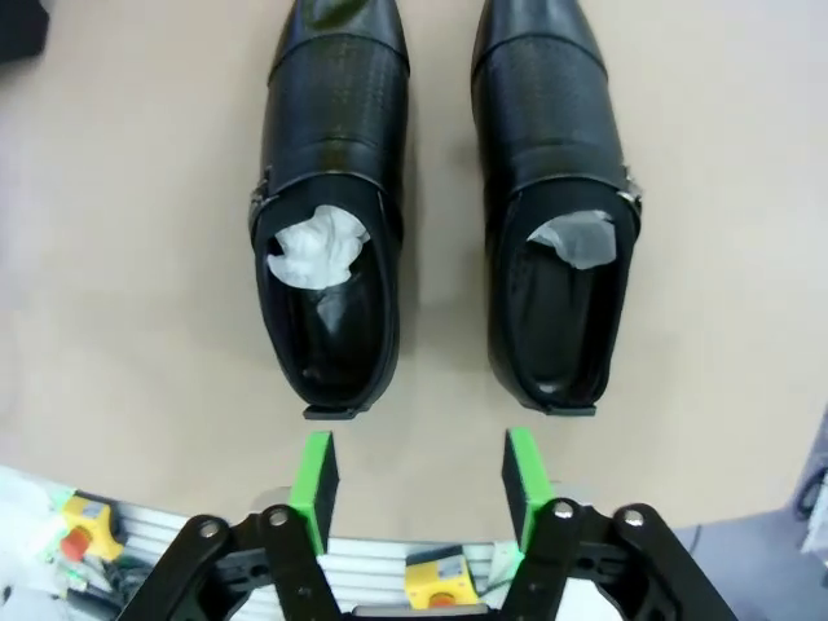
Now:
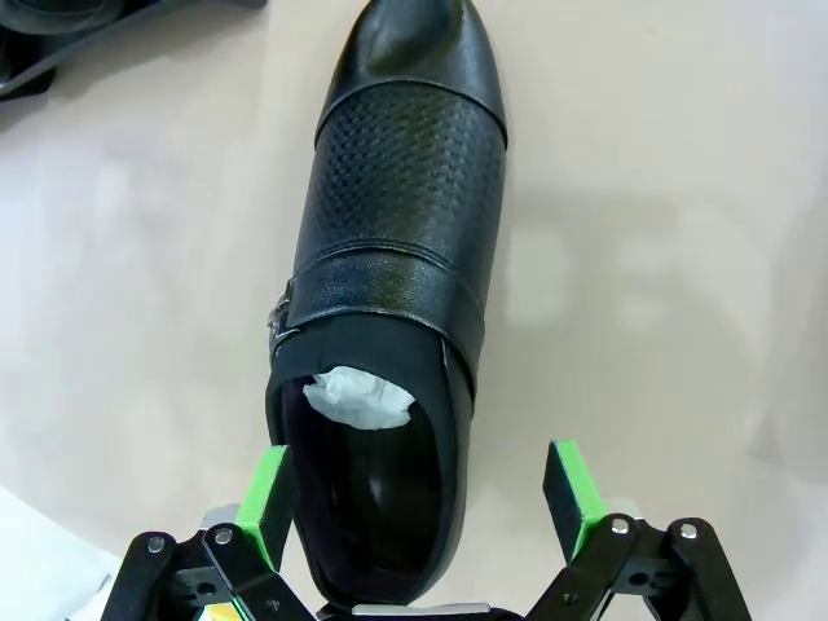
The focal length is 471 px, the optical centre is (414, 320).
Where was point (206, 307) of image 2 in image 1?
[13, 255]
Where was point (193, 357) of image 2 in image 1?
[9, 290]
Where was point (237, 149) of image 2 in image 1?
[25, 151]
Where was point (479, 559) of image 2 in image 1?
[175, 418]
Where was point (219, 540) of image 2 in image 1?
on the gripper
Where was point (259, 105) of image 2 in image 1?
[35, 121]
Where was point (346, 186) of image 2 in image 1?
moved
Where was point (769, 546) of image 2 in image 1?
[398, 422]
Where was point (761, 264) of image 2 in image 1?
hidden
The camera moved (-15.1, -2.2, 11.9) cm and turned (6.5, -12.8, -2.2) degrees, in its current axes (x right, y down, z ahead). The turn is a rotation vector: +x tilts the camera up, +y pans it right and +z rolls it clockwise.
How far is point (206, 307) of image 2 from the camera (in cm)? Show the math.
Same point in image 1: (13, 255)
Lens distortion: too large to triangulate
Depth ≈ 25.4 cm
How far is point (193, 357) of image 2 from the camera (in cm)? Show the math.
Same point in image 1: (9, 290)
Lens distortion: too large to triangulate
Depth ≈ 26.2 cm
